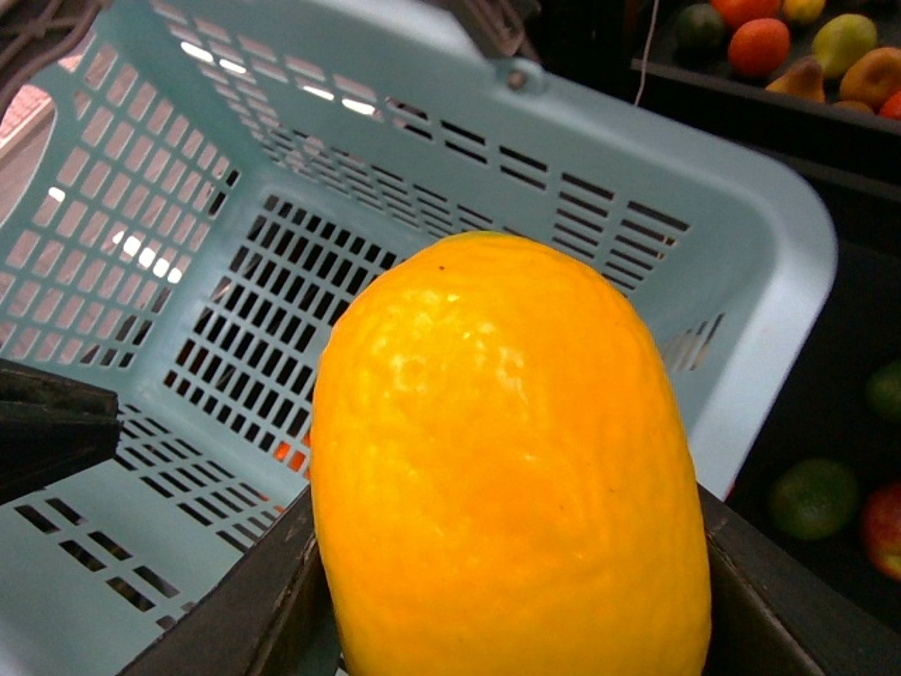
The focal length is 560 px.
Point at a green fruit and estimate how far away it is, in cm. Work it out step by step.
Position in the image: (698, 21)
Edge pixels: (675, 27), (725, 27)
Size in the image = 725 - 675 = 50 px
Actual size ≈ 7.3 cm
Depth = focal length × actual size / size in the image = 560 × 7.3 / 50 = 81.8 cm
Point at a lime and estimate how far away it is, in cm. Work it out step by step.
Position in the image: (814, 499)
Edge pixels: (783, 530), (846, 466)
Size in the image = √((846 - 783)² + (530 - 466)²) = 90 px
Actual size ≈ 7.5 cm
Depth = focal length × actual size / size in the image = 560 × 7.5 / 90 = 46.7 cm
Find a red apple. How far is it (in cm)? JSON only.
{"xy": [877, 513], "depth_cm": 43.7}
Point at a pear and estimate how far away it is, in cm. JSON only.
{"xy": [803, 80], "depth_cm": 72.2}
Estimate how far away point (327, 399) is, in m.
0.070
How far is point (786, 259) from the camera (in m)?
0.186
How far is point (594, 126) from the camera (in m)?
0.206
